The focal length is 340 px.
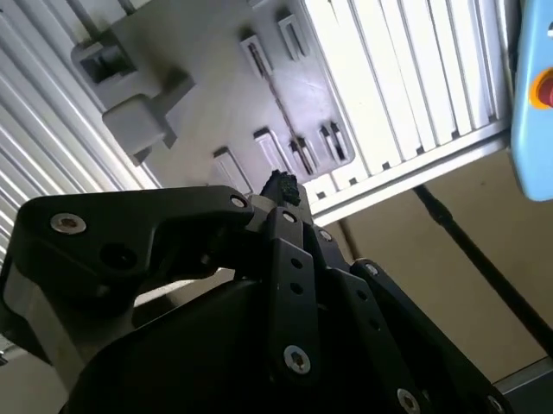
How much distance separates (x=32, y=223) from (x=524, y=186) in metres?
0.428

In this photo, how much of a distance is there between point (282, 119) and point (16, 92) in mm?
260

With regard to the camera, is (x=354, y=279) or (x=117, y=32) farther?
(x=117, y=32)

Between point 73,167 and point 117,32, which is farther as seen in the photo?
point 73,167

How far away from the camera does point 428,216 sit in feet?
4.436

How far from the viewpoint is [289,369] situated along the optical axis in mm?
60

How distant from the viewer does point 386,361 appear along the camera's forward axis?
0.072 meters

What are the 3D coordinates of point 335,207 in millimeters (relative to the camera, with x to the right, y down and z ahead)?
(72, 1, 411)

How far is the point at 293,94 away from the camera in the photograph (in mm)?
333

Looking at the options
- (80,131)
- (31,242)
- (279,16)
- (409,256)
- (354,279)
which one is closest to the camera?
(31,242)

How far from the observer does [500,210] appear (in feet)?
4.405

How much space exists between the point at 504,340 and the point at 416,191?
1.503 m

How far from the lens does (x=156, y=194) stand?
9.3 centimetres

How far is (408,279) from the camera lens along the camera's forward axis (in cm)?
152.5

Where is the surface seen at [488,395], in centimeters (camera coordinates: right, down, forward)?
(5.0, 4.5, 8.0)

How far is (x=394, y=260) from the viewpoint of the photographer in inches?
57.71

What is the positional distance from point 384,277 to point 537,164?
0.332 m

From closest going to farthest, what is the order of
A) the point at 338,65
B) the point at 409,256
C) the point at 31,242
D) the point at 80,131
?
the point at 31,242
the point at 338,65
the point at 80,131
the point at 409,256

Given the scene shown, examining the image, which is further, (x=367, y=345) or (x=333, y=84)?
(x=333, y=84)

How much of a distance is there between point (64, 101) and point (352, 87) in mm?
285

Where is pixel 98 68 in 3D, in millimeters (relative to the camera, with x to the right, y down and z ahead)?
(-153, -120, 293)

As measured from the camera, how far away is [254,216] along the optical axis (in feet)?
0.383
